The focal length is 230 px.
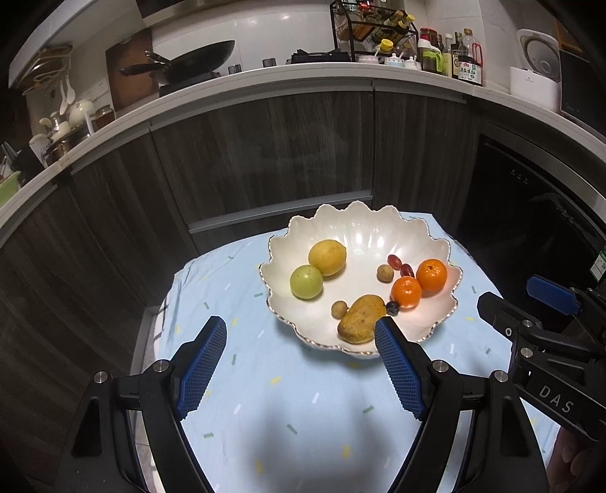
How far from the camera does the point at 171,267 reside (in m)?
0.744

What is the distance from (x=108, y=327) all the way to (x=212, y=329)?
0.821 meters

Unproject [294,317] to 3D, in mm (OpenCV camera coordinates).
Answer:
(-8, 77, 294)

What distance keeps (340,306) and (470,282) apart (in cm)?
23.5

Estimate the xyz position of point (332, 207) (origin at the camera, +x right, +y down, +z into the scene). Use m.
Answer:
(0.057, -0.090, 0.409)

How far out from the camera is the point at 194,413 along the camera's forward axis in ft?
0.728

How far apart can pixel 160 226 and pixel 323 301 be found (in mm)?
579

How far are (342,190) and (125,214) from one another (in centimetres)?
68.0

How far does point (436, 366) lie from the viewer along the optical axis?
0.069 meters

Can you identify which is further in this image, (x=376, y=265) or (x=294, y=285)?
(x=376, y=265)

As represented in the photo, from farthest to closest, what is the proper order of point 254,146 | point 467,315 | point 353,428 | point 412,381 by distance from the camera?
point 254,146 → point 467,315 → point 353,428 → point 412,381

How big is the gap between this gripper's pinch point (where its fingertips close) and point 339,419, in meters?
0.178

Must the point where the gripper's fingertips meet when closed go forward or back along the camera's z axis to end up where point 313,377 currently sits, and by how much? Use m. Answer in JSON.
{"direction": "forward", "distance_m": 0.129}

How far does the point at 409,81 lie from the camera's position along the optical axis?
44.9 cm

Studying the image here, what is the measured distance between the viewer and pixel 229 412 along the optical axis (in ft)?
0.745

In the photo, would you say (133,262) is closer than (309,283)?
No

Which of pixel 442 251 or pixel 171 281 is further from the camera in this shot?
pixel 171 281

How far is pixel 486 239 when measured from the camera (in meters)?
0.636

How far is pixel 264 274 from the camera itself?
30.9cm

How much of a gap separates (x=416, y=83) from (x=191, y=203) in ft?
2.408

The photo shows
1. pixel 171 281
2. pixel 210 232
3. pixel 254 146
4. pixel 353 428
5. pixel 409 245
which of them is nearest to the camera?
pixel 353 428

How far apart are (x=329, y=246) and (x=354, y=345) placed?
0.148 metres

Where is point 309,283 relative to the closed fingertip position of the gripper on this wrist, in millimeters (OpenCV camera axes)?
(13, 0, 190)

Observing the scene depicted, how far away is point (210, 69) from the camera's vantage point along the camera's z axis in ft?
1.795

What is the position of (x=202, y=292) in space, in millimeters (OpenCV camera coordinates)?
(-168, 60, 374)

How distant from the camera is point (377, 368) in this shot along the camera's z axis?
25.7cm

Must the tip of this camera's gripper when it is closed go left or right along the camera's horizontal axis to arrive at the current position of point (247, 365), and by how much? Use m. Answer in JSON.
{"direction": "left", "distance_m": 0.069}
